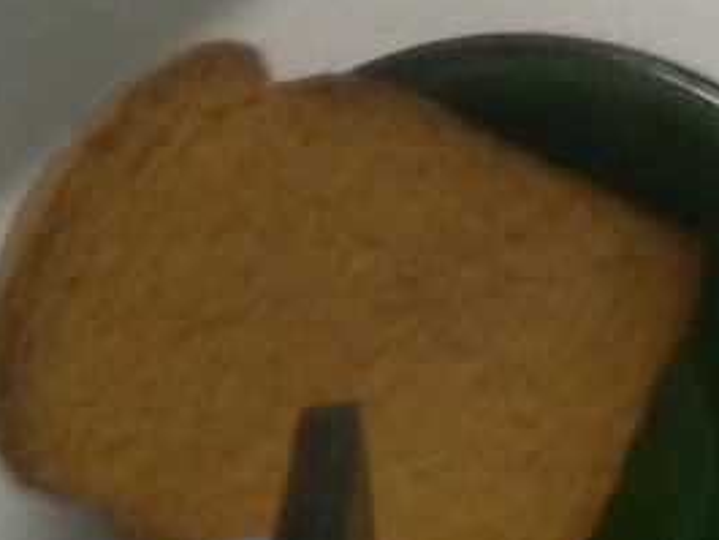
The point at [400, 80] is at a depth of 11.9 in.
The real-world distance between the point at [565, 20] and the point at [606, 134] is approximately 2.4 in.
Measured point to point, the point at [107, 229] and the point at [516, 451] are 3.6 in apart.
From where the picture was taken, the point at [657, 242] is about 12.8 in away.
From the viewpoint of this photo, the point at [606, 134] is 12.4 in away.
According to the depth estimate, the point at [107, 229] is 11.3 in from the camera.
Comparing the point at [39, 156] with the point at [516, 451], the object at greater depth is the point at [39, 156].
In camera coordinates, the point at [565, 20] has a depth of 14.5 in.
